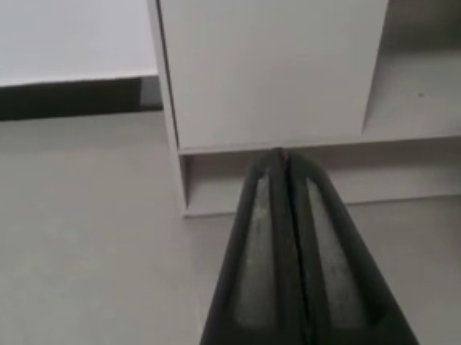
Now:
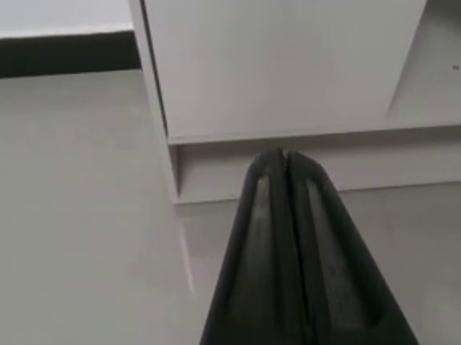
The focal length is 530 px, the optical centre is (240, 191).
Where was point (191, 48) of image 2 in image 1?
[197, 68]
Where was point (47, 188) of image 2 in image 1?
[71, 206]
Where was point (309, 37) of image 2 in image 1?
[291, 58]
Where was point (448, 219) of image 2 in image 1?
[425, 227]
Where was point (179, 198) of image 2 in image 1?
[187, 209]
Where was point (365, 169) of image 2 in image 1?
[350, 186]
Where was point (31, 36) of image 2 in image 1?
[62, 81]
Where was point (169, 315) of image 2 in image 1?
[177, 307]
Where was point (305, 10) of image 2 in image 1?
[287, 35]
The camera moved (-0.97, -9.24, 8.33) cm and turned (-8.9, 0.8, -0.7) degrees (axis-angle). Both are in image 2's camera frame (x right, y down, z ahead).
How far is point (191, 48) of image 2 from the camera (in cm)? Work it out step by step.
In image 1: (197, 68)
Lens distortion: small
With the camera's turn undone = (197, 68) rotated by (8.9, -0.8, 0.7) degrees = (189, -24)
Parallax in y = -24 − 48 = -72 px
Pixels from centre = -24 − 191 = -215 px
Depth = (focal length × move down − pixels from centre × move ahead) / parallax = (530 × (-9.24) − (-215) × 8.33) / (-72) = (-4897.2 − (-1790.95)) / (-72) = -3106.25 / (-72) = 43.1 cm
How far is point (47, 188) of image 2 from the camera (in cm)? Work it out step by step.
In image 1: (71, 206)
Lens distortion: small
With the camera's turn undone = (71, 206) rotated by (8.9, -0.8, 0.7) degrees = (62, 121)
Parallax in y = 121 − 188 = -67 px
Pixels from centre = 121 − 191 = -70 px
Depth = (focal length × move down − pixels from centre × move ahead) / parallax = (530 × (-9.24) − (-70) × 8.33) / (-67) = (-4897.2 − (-583.1)) / (-67) = -4314.1 / (-67) = 64.4 cm
